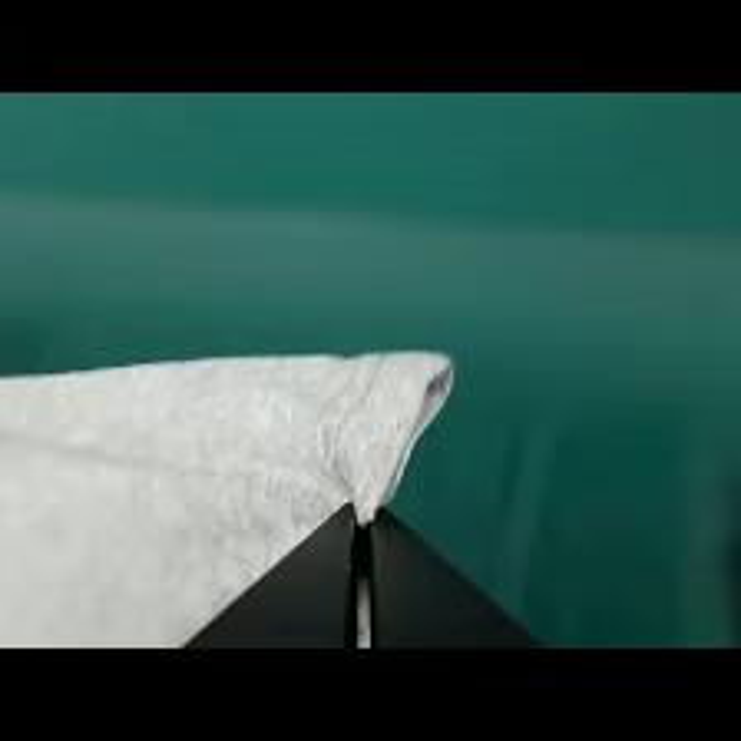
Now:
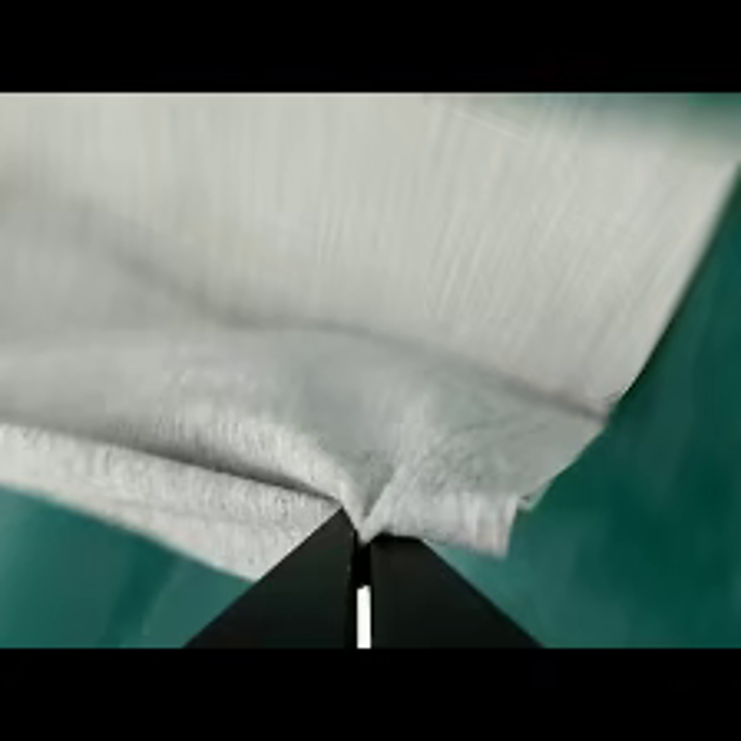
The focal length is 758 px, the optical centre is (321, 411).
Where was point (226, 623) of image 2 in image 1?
on the gripper
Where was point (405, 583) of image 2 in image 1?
on the gripper
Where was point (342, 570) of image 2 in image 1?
on the gripper
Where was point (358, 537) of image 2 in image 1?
on the gripper
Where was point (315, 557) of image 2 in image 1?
on the gripper
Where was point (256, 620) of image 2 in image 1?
on the gripper
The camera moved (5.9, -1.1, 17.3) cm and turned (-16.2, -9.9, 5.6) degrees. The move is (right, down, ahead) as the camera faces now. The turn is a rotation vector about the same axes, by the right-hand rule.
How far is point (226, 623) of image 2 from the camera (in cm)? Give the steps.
Match in image 1: it moves with the camera, so can't triangulate
Depth ≈ 11.1 cm
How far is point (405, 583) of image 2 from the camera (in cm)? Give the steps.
Match in image 1: it moves with the camera, so can't triangulate
Depth ≈ 12.6 cm
